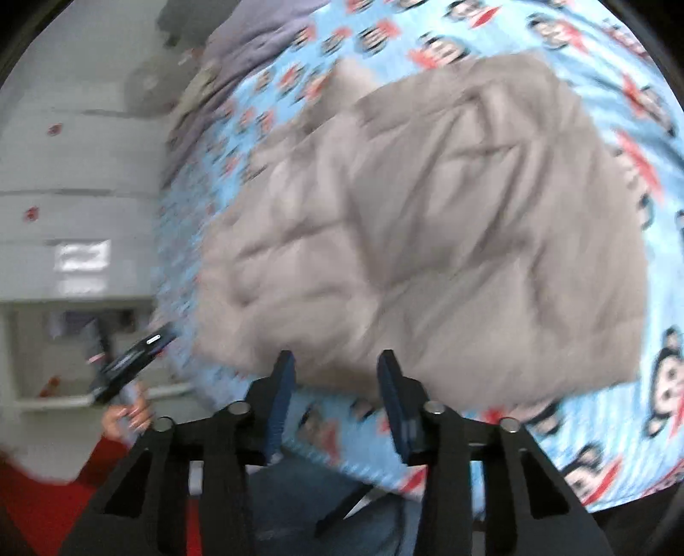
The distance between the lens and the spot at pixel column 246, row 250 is 35.1 cm.
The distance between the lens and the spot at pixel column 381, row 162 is 20.5 cm.
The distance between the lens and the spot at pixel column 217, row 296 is 38.5 cm.
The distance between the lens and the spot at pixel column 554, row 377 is 10.5 cm.
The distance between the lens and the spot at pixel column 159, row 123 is 140.8 cm.
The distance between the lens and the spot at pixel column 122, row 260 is 133.2 cm.
